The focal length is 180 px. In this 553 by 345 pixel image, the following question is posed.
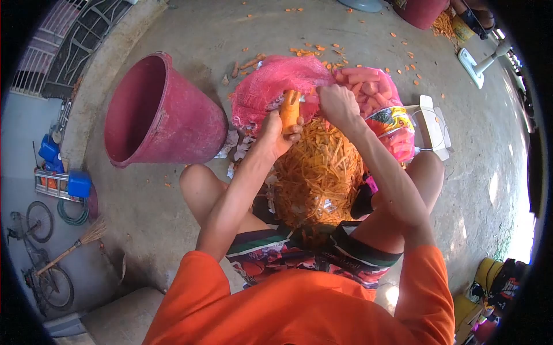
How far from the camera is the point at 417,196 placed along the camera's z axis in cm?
24.7

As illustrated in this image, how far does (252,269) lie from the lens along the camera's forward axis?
1.313 feet

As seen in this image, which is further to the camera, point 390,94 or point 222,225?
point 390,94

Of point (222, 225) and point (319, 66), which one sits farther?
point (319, 66)

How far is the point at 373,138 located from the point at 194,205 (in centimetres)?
41.4

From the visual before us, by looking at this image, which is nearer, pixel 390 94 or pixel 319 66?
pixel 390 94

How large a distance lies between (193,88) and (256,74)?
0.977 feet

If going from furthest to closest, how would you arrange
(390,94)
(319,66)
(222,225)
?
1. (319,66)
2. (390,94)
3. (222,225)

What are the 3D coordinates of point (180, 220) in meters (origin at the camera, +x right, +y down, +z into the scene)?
(-0.567, 0.304, 1.001)

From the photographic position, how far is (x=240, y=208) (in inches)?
13.50

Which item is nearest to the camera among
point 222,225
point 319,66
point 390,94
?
point 222,225

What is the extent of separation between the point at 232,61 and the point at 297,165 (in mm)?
779

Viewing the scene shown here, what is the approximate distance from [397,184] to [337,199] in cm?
38.8

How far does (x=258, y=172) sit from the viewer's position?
13.72 inches

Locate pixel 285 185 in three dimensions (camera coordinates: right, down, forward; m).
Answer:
(0.061, 0.050, 0.720)

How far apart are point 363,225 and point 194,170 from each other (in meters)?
0.460

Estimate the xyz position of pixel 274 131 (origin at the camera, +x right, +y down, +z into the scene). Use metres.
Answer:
(0.009, -0.081, 0.340)

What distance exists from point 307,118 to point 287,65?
276 mm

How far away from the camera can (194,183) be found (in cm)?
37.6

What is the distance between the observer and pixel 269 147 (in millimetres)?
343

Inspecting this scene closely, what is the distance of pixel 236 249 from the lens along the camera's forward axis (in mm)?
399

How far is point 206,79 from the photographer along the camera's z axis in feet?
3.268

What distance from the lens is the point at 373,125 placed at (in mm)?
598
